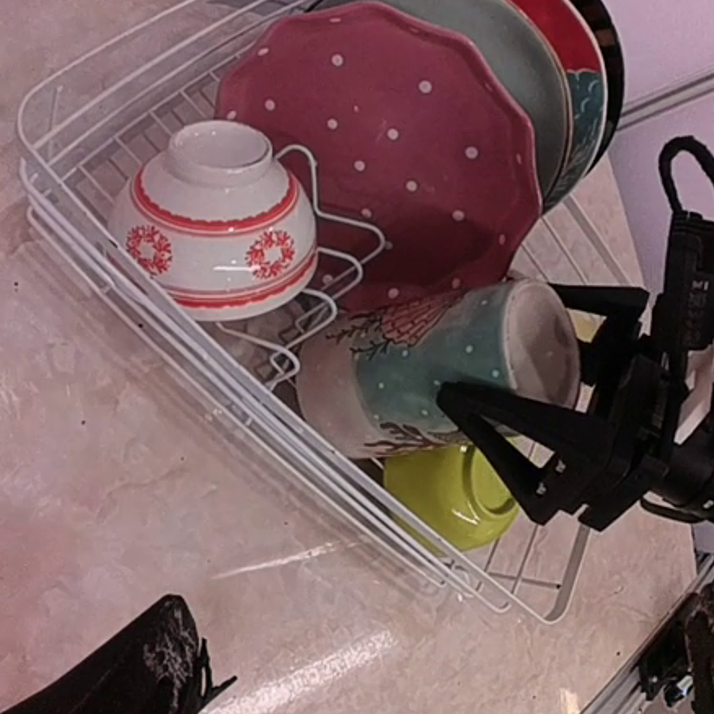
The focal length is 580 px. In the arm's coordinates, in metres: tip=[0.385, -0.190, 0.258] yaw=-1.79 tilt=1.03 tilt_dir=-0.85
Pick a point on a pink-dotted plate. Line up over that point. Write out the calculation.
Pink-dotted plate: pixel (419, 139)
Going straight down, the gripper lands at: (113, 546)
Offset right in the picture ~ 0.098 m
Offset up in the picture ~ 0.215 m
Picture right, in the arm's axes = (cos(yaw), sin(yaw)) = (cos(-1.79), sin(-1.79)) = (-0.217, -0.976)
Picture up, in the arm's axes = (-sin(yaw), cos(yaw)) = (0.976, -0.217)
Move = offset right * picture right + offset up * picture up = 0.098 * (-0.217, -0.976) + 0.215 * (0.976, -0.217) = (0.189, -0.142) m
Goal = tip + move = (0.385, -0.190) + (0.189, -0.142) = (0.574, -0.332) m
Distance to move = sqrt(0.189**2 + (-0.142)**2) = 0.236 m
Lined up before the move (within 0.02 m)? 0.236 >= 0.02, so no
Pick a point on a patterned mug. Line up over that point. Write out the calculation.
Patterned mug: pixel (375, 367)
Going straight down, the gripper lands at: (113, 546)
Offset right in the picture ~ 0.098 m
Offset up in the picture ~ 0.096 m
Picture right, in the arm's axes = (cos(yaw), sin(yaw)) = (cos(-1.79), sin(-1.79)) = (-0.217, -0.976)
Picture up, in the arm's axes = (-sin(yaw), cos(yaw)) = (0.976, -0.217)
Move = offset right * picture right + offset up * picture up = 0.098 * (-0.217, -0.976) + 0.096 * (0.976, -0.217) = (0.072, -0.116) m
Goal = tip + move = (0.385, -0.190) + (0.072, -0.116) = (0.457, -0.306) m
Distance to move = sqrt(0.072**2 + (-0.116)**2) = 0.137 m
Lined up before the move (within 0.02 m)? 0.137 >= 0.02, so no
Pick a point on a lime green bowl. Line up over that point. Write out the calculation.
Lime green bowl: pixel (452, 488)
Going straight down, the gripper lands at: (113, 546)
Offset right in the picture ~ 0.188 m
Offset up in the picture ~ 0.041 m
Picture right, in the arm's axes = (cos(yaw), sin(yaw)) = (cos(-1.79), sin(-1.79)) = (-0.217, -0.976)
Picture up, in the arm's axes = (-sin(yaw), cos(yaw)) = (0.976, -0.217)
Move = offset right * picture right + offset up * picture up = 0.188 * (-0.217, -0.976) + 0.041 * (0.976, -0.217) = (-0.001, -0.192) m
Goal = tip + move = (0.385, -0.190) + (-0.001, -0.192) = (0.384, -0.382) m
Distance to move = sqrt((-0.001)**2 + (-0.192)**2) = 0.192 m
Lined up before the move (within 0.02 m)? 0.192 >= 0.02, so no
